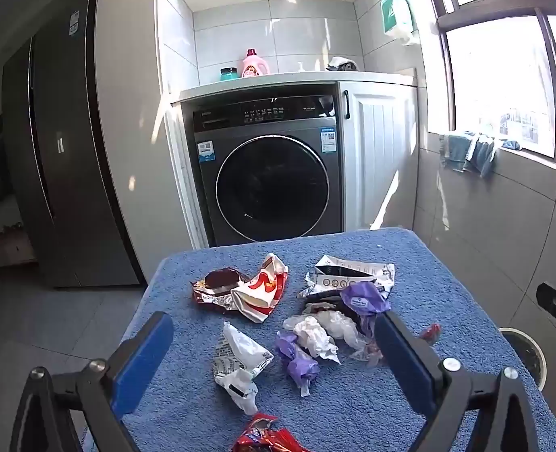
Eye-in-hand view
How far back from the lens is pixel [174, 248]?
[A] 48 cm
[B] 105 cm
B
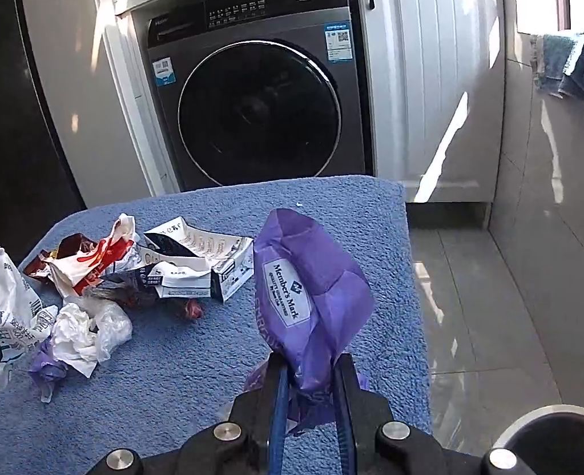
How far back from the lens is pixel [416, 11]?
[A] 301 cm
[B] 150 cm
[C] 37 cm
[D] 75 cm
D
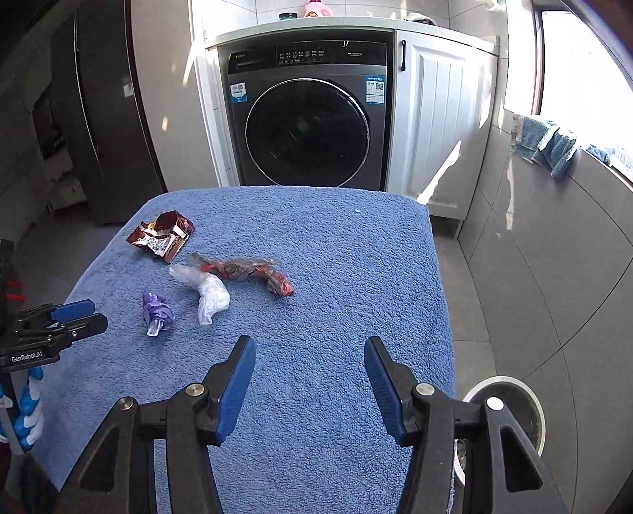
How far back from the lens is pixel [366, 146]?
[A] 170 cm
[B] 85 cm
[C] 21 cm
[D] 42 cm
B
